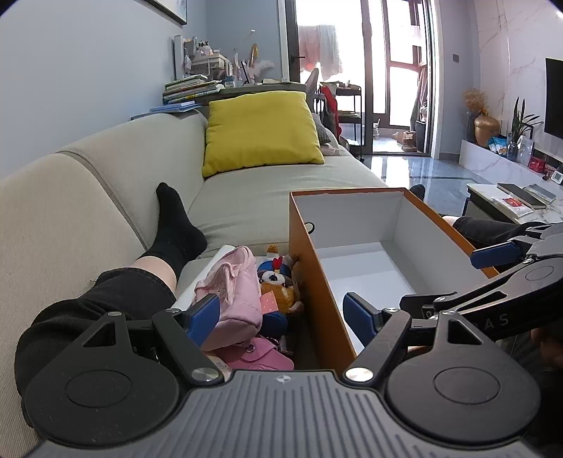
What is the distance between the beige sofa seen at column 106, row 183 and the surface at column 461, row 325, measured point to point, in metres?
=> Straight line: 0.571m.
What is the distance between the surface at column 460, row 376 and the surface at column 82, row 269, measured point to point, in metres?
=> Straight line: 0.435m.
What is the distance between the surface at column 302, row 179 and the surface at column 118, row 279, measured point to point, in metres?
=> Straight line: 0.601m.
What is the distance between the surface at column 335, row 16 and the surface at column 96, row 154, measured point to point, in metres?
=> Straight line: 3.306m.
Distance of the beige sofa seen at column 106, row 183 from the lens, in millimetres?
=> Approximately 438mm.
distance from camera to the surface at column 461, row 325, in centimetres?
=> Its depth is about 7.9cm.
